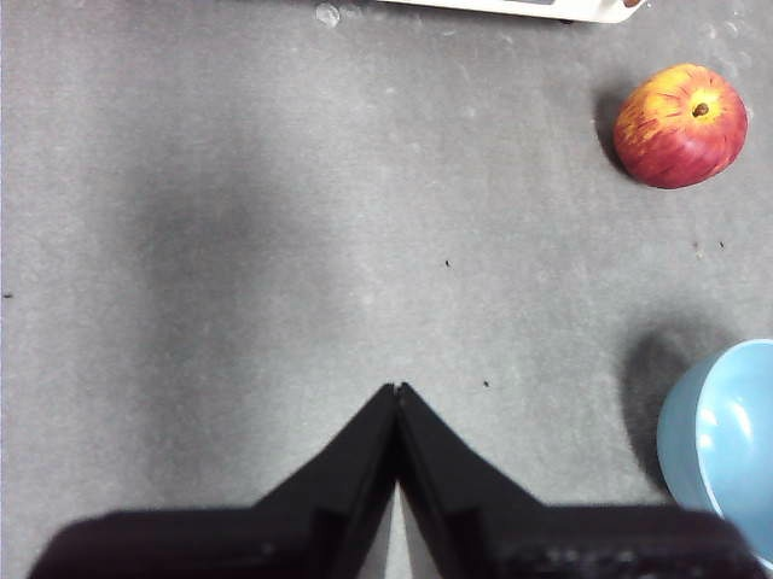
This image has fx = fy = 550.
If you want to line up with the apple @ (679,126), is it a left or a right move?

Right.

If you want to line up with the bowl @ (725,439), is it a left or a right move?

Right.

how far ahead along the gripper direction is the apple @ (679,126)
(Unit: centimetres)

24.3 cm.

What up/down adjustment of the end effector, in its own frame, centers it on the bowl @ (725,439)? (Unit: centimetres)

Down 13.5 cm.

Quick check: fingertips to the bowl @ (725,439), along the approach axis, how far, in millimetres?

182 mm.

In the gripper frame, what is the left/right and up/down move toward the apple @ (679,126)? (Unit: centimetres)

Right 17.1 cm and up 4.7 cm.

